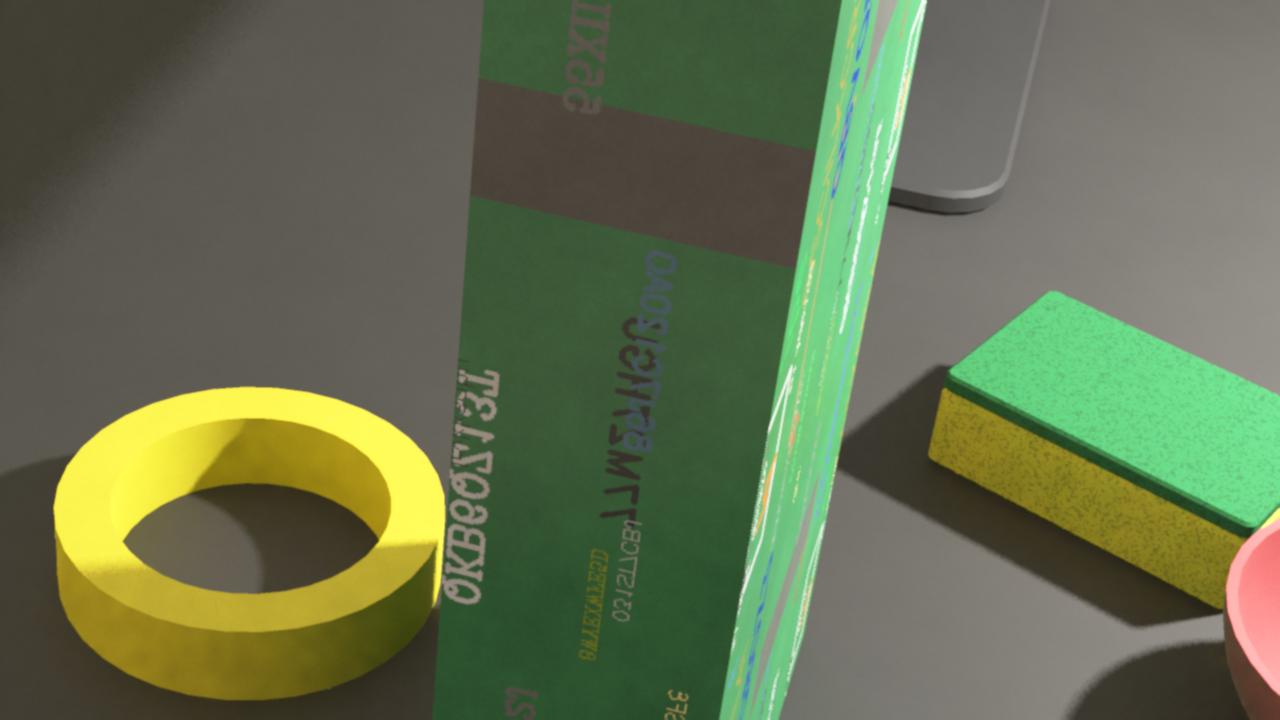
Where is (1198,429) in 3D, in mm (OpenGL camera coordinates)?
(167, -21, -691)

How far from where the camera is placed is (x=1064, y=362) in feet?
2.338

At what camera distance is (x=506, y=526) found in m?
0.409

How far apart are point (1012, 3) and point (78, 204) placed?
40.3 cm

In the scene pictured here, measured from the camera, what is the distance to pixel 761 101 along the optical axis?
0.350 m

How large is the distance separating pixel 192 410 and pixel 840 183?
304 millimetres

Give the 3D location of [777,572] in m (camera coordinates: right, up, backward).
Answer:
(0.029, -0.044, -0.483)

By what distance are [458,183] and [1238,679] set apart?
34.6cm

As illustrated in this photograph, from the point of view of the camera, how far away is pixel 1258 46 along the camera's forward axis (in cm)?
98.4

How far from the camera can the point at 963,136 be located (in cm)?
87.2

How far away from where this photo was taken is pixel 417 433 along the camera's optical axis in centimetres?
70.5

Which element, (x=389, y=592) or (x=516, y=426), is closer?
(x=516, y=426)

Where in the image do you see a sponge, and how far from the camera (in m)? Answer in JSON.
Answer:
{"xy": [1116, 440], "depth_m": 0.682}

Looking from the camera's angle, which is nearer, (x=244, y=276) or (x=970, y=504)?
(x=970, y=504)

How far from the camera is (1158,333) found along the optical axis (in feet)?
2.605

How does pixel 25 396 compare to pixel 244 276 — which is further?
pixel 244 276

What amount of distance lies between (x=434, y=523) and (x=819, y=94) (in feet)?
1.019

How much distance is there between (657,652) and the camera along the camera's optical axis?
41.6cm
